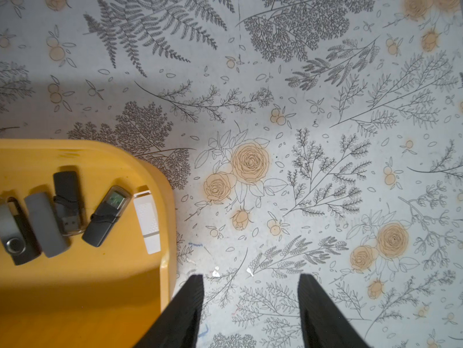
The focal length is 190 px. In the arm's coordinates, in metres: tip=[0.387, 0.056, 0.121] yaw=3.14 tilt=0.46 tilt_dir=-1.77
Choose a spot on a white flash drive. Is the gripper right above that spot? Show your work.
White flash drive: pixel (144, 203)
Where the gripper would land: (242, 225)
Offset right in the picture: about -0.091 m
Offset up in the picture: about 0.024 m
Picture right, in the arm's axes = (cos(yaw), sin(yaw)) = (cos(3.14), sin(3.14)) = (-1.000, 0.002)
Picture up, in the arm's axes = (-sin(yaw), cos(yaw)) = (-0.002, -1.000)
Move = offset right * picture right + offset up * picture up = -0.091 * (-1.000, 0.002) + 0.024 * (-0.002, -1.000) = (0.091, -0.024) m
Goal = tip + move = (0.387, 0.056) + (0.091, -0.024) = (0.478, 0.032) m
Length of the move = sqrt(0.091^2 + (-0.024)^2) = 0.094 m
Lined up (within 0.02 m)? 0.094 >= 0.02, so no
